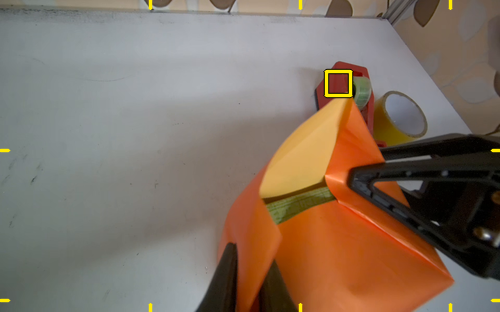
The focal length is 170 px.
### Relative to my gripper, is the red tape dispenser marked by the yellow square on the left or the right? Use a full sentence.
Relative to the end effector, the red tape dispenser marked by the yellow square falls on the right.

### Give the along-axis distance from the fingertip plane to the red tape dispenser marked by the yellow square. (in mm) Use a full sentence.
The approach-axis offset between the TCP and the red tape dispenser marked by the yellow square is 231 millimeters.

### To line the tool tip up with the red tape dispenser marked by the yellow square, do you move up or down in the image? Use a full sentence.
The gripper, to aim squarely at the red tape dispenser marked by the yellow square, must move in the image up.

